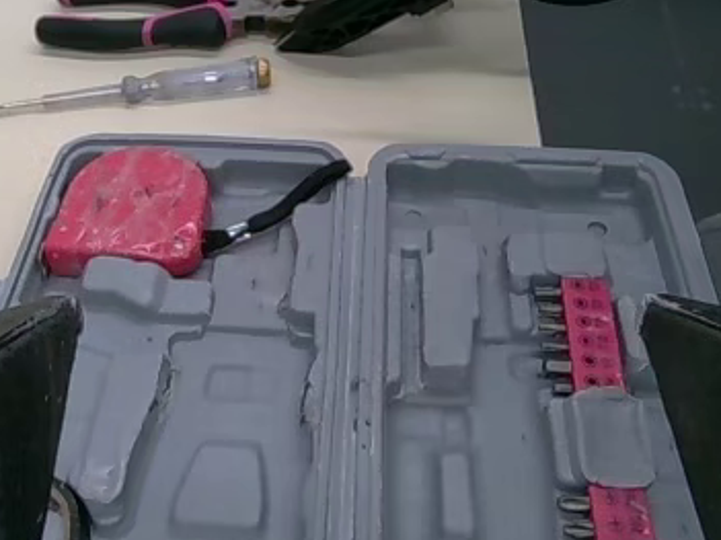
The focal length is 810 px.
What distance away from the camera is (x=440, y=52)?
396 millimetres

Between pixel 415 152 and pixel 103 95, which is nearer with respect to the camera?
pixel 415 152

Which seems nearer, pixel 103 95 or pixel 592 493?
pixel 592 493

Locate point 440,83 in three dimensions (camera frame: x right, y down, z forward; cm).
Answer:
(3.7, -8.8, 38.2)

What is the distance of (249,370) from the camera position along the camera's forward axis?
27.5 cm

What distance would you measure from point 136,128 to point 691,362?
31.5cm

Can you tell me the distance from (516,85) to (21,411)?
33.8 cm

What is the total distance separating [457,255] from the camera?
29.6 centimetres

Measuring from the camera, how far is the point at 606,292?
28.8 cm

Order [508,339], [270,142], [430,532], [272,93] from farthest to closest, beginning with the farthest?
[272,93] → [270,142] → [508,339] → [430,532]

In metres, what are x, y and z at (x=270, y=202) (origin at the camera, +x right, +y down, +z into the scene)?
(-0.037, -0.027, 0.325)

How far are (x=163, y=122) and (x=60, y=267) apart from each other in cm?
10.0

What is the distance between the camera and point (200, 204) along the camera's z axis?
0.308 m

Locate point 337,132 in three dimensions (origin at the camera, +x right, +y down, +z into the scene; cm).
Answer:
(-1.1, -6.2, 36.3)

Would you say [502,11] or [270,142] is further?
[502,11]

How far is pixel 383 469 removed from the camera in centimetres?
24.4

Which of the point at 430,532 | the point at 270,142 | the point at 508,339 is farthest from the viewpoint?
the point at 270,142

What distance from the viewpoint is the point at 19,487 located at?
7.6 cm

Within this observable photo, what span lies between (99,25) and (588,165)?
0.799ft

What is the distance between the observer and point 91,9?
425 millimetres

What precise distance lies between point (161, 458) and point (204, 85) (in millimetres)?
192

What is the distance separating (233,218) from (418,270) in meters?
0.078

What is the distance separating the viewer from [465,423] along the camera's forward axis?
26.6 centimetres
